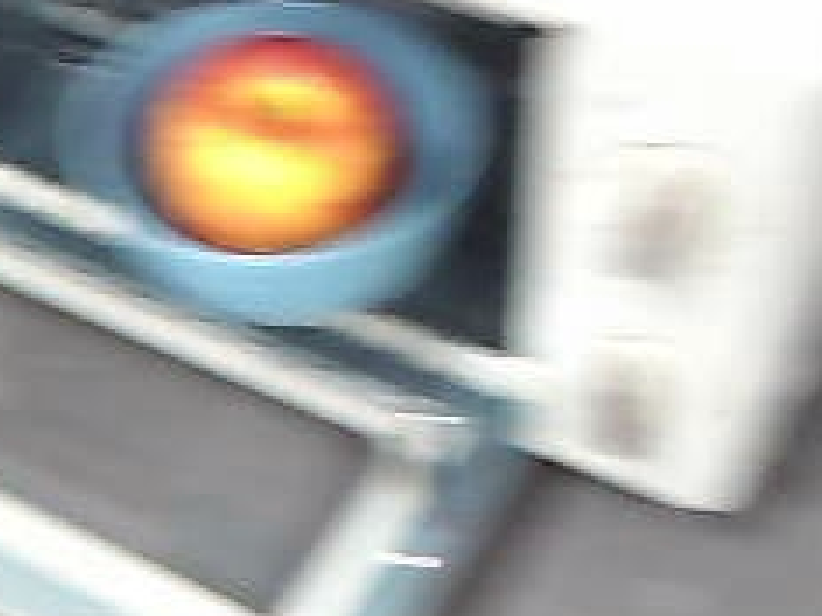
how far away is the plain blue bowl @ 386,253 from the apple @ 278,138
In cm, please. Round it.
I'd say 5 centimetres.
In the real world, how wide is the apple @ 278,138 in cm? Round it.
I'd put it at 8 centimetres.
